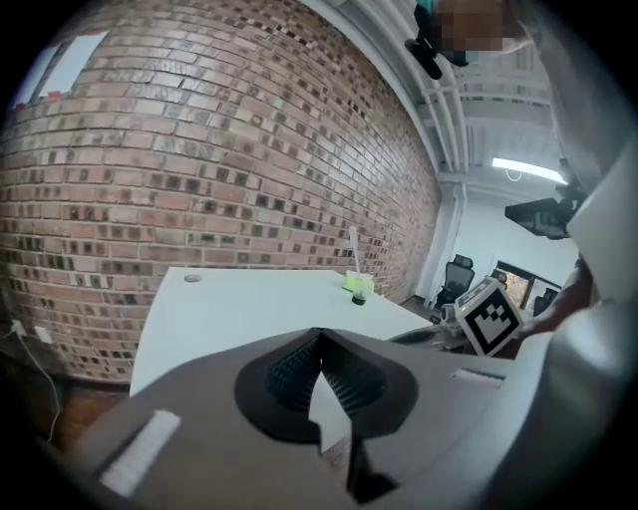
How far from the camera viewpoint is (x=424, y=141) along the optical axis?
139.6 centimetres

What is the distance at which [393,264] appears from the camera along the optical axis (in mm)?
1564

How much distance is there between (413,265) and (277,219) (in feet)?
7.613

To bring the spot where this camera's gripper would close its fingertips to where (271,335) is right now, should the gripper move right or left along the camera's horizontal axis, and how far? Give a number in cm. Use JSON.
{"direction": "left", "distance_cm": 10.5}

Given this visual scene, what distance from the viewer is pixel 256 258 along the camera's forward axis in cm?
61.1

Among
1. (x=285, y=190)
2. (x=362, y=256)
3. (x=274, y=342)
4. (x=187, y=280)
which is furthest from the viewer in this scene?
(x=362, y=256)

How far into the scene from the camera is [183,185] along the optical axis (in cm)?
37.0

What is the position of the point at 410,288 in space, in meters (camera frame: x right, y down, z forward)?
(1.723, 0.644, 2.497)

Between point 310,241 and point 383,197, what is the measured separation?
0.738 m

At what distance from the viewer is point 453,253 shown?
2.366 metres

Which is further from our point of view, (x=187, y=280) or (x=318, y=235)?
(x=318, y=235)

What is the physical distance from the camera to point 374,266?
128.1 centimetres

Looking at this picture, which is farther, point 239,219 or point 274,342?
point 239,219

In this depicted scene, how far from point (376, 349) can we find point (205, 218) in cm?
59.0

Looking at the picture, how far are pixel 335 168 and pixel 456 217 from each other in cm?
308.9

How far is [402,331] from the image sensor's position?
403 millimetres

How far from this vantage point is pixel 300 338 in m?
0.091

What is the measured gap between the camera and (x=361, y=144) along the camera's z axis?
30.91 inches

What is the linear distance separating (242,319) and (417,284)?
135.48 inches

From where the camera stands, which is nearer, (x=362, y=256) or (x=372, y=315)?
(x=372, y=315)

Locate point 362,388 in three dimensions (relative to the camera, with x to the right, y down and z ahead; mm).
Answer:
(24, 72, 62)

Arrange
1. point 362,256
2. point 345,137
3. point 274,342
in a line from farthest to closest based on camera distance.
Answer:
point 362,256, point 345,137, point 274,342

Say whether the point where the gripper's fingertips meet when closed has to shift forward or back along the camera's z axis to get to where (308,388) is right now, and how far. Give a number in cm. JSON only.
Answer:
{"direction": "back", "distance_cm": 2.6}

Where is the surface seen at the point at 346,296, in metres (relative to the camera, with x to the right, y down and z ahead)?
(0.116, 0.170, 0.580)

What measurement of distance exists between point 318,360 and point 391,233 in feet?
4.719

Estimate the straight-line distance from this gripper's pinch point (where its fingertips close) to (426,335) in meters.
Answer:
0.183

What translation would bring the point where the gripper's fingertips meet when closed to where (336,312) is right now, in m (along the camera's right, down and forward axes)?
(0.052, 0.129, 0.337)
